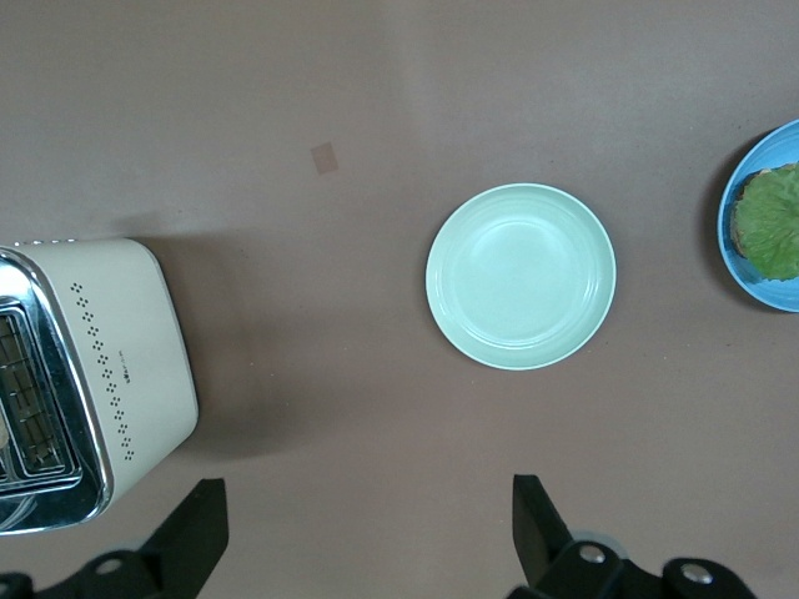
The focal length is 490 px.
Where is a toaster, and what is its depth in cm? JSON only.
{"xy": [98, 399], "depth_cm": 41.1}
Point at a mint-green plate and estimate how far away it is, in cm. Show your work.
Location: (519, 262)
Opposite edges: (426, 276), (614, 276)
Apparent size = 614 - 426 = 188 px
Physical size ≈ 20.1 cm
Depth = focal length * physical size / apparent size = 490 * 20.1 / 188 = 52.4 cm
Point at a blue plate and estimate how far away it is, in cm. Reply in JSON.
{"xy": [775, 150], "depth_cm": 48.9}
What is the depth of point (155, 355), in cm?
49.7
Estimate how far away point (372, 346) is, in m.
0.561
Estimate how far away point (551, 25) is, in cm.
48.8
